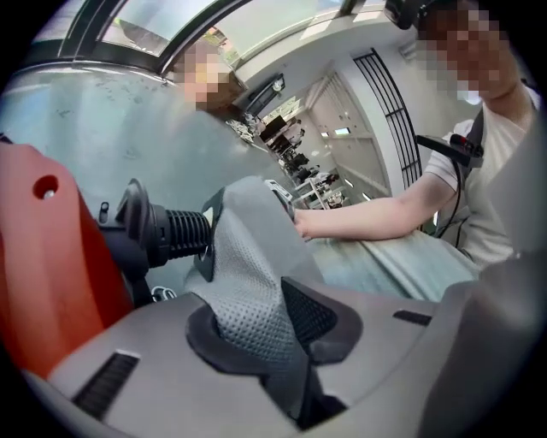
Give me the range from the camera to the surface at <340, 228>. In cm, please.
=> 31.9 cm
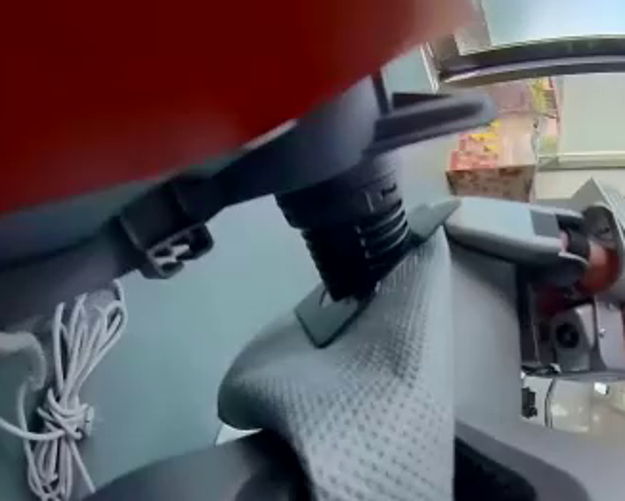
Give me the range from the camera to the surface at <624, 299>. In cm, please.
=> 11.0 cm
